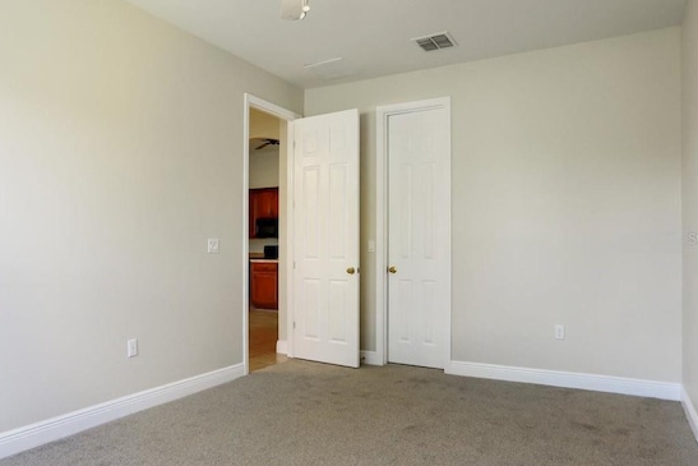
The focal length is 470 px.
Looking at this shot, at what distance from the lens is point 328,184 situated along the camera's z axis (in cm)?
445

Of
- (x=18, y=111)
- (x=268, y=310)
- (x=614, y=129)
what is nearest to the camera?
(x=18, y=111)

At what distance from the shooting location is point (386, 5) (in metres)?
3.15

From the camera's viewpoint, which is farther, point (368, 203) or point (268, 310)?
point (268, 310)

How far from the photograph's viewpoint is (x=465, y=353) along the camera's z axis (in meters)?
4.06

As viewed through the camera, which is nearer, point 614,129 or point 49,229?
point 49,229

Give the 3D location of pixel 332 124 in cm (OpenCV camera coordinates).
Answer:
(-16, -103, 445)

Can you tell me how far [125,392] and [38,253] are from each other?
1.07 metres

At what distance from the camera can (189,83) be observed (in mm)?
3558

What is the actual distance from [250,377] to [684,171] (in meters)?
3.63

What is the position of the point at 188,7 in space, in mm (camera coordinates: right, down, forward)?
(-1085, -1523, 3157)

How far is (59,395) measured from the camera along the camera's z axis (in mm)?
2681

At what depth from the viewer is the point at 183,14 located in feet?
10.7

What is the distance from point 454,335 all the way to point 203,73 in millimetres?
3020

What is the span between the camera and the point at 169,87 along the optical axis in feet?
11.2

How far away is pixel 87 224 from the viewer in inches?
112

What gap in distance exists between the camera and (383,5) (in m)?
3.15

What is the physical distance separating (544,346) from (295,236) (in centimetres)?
244

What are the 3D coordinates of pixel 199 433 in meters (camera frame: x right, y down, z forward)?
(-0.88, 1.19, 2.74)

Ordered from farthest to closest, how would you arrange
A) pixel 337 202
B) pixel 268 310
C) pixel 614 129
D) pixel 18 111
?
pixel 268 310
pixel 337 202
pixel 614 129
pixel 18 111

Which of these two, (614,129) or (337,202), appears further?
(337,202)

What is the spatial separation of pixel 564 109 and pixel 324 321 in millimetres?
2757

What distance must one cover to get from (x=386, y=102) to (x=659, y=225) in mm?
2482
